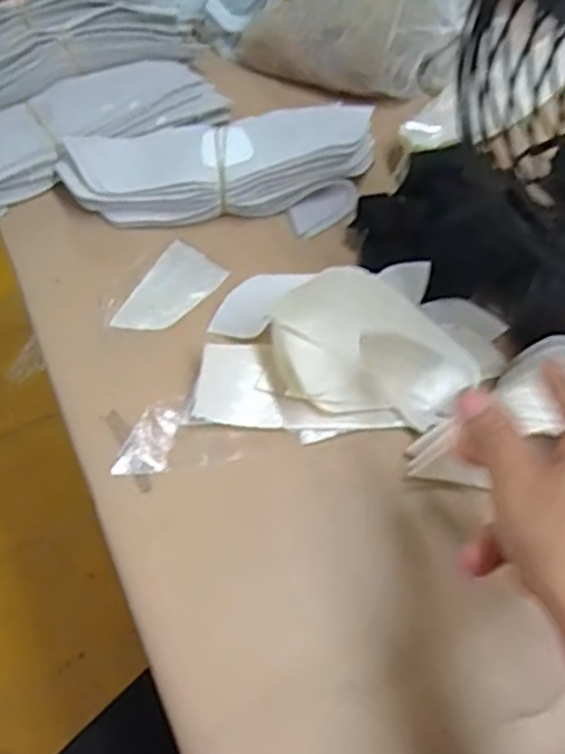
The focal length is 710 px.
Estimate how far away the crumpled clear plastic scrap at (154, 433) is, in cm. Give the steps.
Edges: (112, 474), (187, 401)
Physical size ≈ 6.3 cm
Size in the image = √((187 - 112)² + (474 - 401)²) = 105 px
Distance = focal length · physical size / size in the image = 710 · 6.3 / 105 = 42.6 cm
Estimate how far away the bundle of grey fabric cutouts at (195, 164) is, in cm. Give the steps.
Edges: (67, 190), (373, 150)
Physical size ≈ 21.1 cm
Size in the image = √((373 - 67)² + (190 - 150)²) = 309 px
Distance = focal length · physical size / size in the image = 710 · 21.1 / 309 = 48.5 cm
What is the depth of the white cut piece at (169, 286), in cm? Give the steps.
Edges: (194, 247), (128, 330)
Physical size ≈ 7.0 cm
Size in the image = √((194 - 128)² + (330 - 247)²) = 106 px
Distance = focal length · physical size / size in the image = 710 · 7.0 / 106 = 46.9 cm
